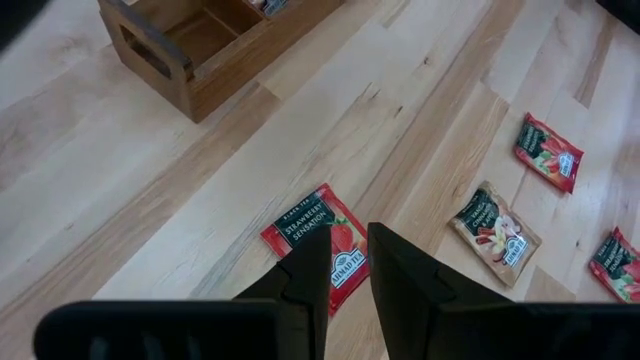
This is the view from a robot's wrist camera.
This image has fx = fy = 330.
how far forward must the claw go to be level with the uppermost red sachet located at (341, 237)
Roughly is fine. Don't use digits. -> Twelve centimetres
